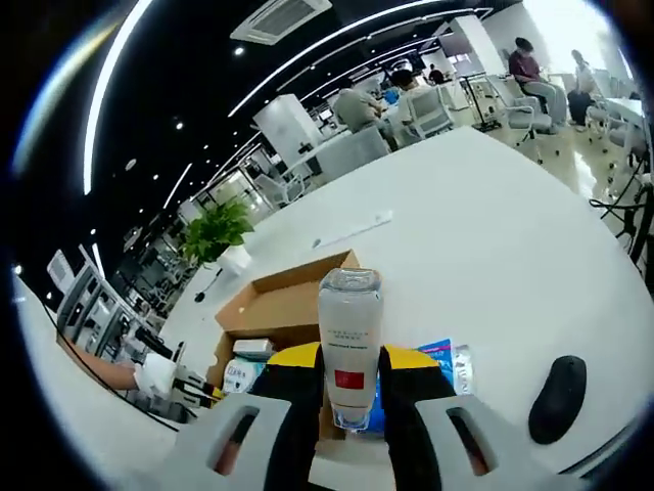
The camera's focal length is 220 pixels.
How much distance lies between the translucent bottle at <349, 312> and the box at <291, 302>, point to point, in centimetres?
=> 33.6
How far into the scene is the translucent bottle at <349, 312>, counting from the camera, in centimetres?
=> 8.9
Which sits in front relative to the camera, the spot at pixel <279, 297> or the potted plant at <217, 233>?
=> spot at pixel <279, 297>
camera to the table at <480, 234> distance pls
Give it in centimetres.
=> 34.9
The wipes pack at <441, 353> nearer to the lens than the box at <291, 302>? True or false?
=> True.
Depth reading at the spot at pixel <257, 419>, in centimetres?
=> 4.6
Which lies at the greater depth: the spot at pixel <262, 233> or the spot at pixel <482, 127>?
=> spot at pixel <482, 127>
The spot at pixel <492, 378> or the spot at pixel <288, 160>, farther from camera?
=> spot at pixel <288, 160>
